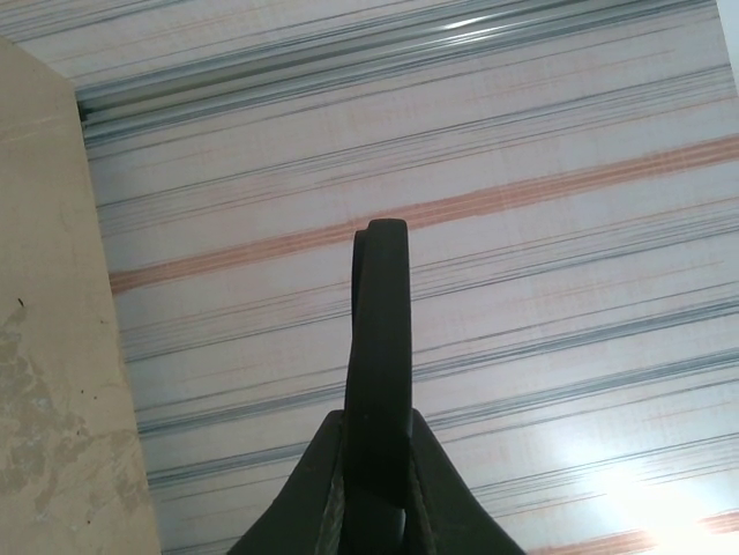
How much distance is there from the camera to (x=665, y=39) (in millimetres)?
664

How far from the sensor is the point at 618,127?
0.663 metres

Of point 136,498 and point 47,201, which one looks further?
point 136,498

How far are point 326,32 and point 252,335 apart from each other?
1.457ft

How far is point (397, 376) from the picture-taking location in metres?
0.081

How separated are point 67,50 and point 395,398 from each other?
66.9 centimetres

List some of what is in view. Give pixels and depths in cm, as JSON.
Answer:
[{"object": "phone", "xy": [379, 335], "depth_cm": 8.7}]

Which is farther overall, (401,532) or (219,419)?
(219,419)

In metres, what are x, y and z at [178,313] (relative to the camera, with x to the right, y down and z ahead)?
(-0.278, 0.059, 0.669)

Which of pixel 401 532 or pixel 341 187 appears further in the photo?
pixel 341 187

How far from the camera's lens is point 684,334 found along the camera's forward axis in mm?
653

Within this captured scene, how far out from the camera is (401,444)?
7.6cm

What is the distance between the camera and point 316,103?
26.52 inches

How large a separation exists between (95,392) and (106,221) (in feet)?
0.895

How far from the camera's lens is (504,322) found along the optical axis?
0.659 m

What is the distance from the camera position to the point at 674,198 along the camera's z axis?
25.92 inches

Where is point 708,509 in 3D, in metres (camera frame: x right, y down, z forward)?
(0.496, 0.338, 0.644)

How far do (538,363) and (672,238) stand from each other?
271 millimetres
